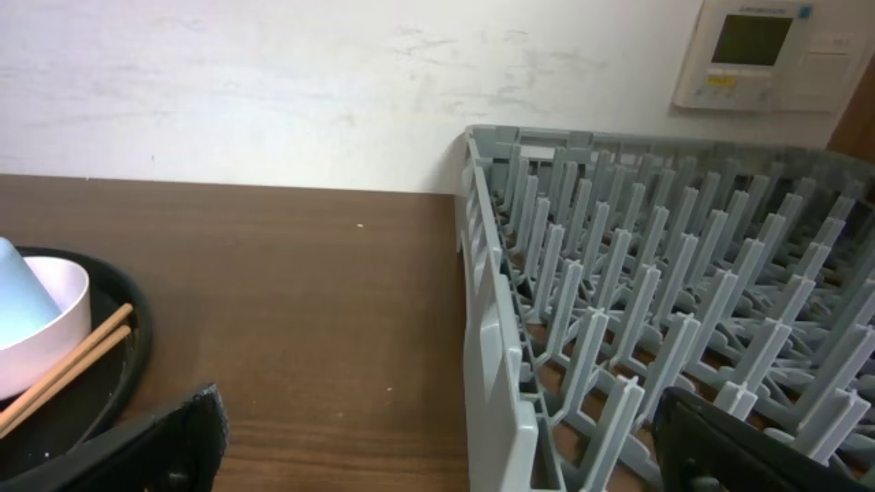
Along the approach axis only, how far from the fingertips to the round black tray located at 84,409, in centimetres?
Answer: 13.9 cm
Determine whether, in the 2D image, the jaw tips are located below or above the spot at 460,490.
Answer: above
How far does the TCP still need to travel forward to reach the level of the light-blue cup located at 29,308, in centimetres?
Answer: 17.4 cm
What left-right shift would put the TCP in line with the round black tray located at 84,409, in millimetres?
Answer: 225 mm to the left
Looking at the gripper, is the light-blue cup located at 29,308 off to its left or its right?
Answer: left
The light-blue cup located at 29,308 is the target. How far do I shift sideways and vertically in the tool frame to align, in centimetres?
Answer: 27.0 cm to the left and 8.9 cm down
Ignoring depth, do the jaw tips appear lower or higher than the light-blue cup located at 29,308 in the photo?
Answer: lower
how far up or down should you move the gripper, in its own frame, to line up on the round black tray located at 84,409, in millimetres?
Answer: 143 mm down
